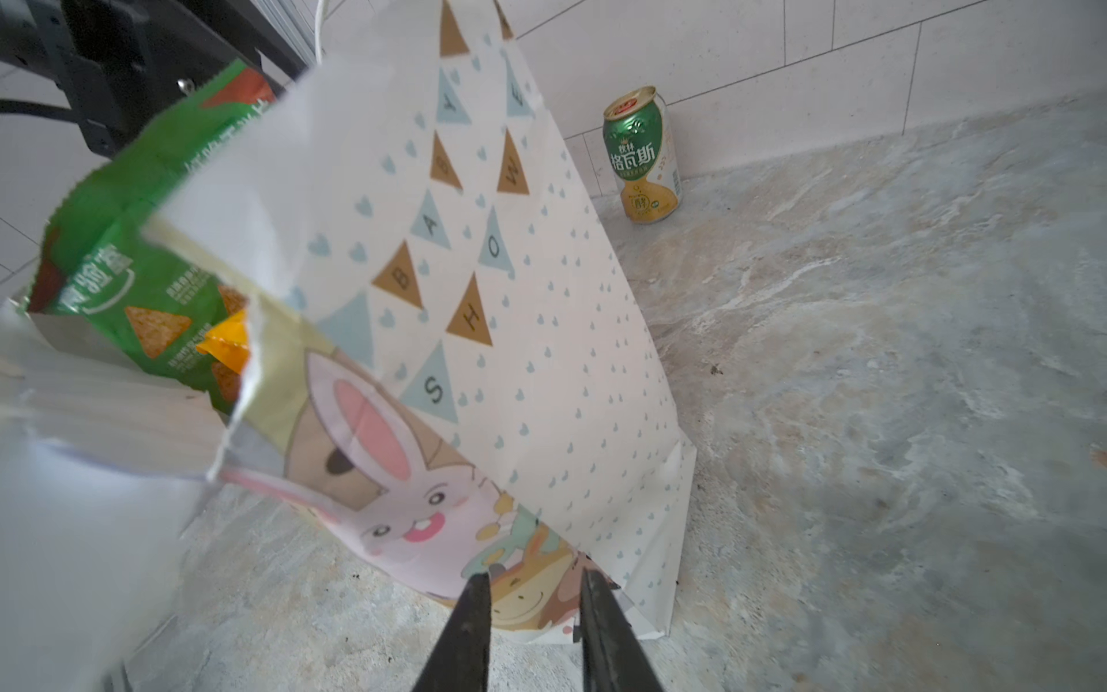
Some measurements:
the green-and-gold can grip opening (centimetres) = 6
distance camera to the paper bag @ x=394, y=210 (centimetres) = 8
